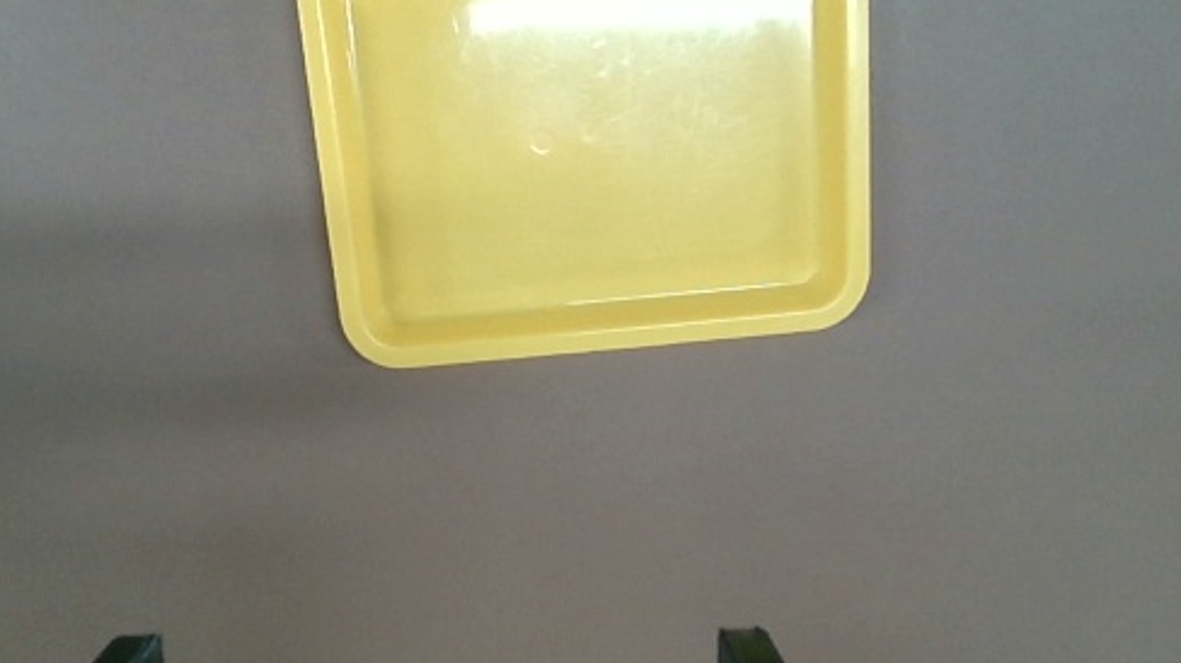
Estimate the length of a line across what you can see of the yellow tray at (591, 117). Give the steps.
Physical span ≈ 33.3 cm
Edges: (317, 153), (866, 103)
Span in pixels = √((866 - 317)² + (153 - 103)²) = 551 px
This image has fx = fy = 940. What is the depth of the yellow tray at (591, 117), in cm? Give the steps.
Distance = focal length × physical span / span in pixels = 940 × 33.3 / 551 = 56.8 cm
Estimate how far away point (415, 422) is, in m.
0.631
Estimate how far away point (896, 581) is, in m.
0.655
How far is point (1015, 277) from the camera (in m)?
0.607
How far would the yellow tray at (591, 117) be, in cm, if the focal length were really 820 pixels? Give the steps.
Distance = focal length × physical span / span in pixels = 820 × 33.3 / 551 = 49.6 cm
